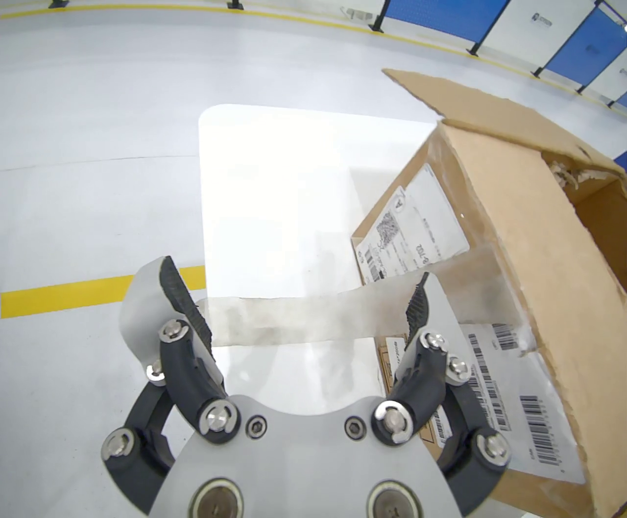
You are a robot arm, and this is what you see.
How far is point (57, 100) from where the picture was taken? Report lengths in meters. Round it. about 1.11 meters
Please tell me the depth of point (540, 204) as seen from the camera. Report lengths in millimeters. about 147 millimeters
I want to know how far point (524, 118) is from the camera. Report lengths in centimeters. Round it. about 22 centimeters
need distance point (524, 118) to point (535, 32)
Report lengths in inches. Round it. about 175 inches
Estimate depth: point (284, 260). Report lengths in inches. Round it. about 11 inches
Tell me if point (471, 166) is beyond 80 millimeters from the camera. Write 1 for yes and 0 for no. 1
